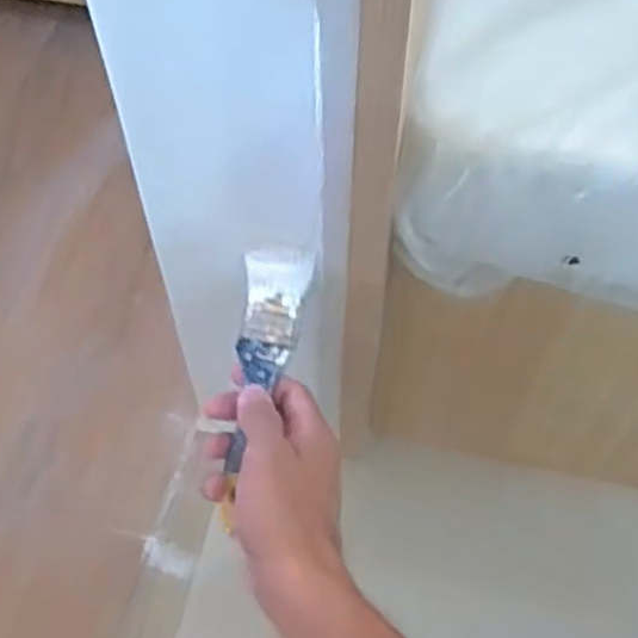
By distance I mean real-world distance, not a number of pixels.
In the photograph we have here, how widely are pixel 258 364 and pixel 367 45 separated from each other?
0.22 meters

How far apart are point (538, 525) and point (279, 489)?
43.6 centimetres

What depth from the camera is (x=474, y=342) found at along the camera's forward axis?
0.60 meters

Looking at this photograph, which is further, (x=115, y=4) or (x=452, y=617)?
(x=452, y=617)

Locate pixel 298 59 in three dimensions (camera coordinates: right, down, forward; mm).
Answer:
(-10, -122, 374)

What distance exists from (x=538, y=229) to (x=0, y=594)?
1.814 feet

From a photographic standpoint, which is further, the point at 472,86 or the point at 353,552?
the point at 353,552

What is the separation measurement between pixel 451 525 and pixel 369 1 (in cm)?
59.7

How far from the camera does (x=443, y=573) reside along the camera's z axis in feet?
2.68

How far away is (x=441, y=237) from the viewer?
1.565ft

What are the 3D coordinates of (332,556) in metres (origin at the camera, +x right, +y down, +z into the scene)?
(0.006, 0.120, 0.419)

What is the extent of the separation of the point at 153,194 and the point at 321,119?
135 millimetres

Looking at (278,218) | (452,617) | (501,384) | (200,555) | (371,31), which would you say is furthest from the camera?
(452,617)

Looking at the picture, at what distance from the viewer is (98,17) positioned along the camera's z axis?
377 mm

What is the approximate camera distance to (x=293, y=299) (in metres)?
0.51

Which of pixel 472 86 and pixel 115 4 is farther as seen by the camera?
pixel 472 86

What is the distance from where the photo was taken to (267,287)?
50.9 cm

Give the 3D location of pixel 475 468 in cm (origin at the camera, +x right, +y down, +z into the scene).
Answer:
(15.3, 14.5, 81.1)

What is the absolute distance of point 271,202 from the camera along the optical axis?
46.8 cm

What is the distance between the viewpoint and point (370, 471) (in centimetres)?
83.0

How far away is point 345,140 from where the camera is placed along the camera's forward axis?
1.339 feet

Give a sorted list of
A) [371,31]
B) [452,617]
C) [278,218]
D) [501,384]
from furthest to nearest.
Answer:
[452,617] > [501,384] > [278,218] > [371,31]

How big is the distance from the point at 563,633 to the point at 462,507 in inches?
5.50
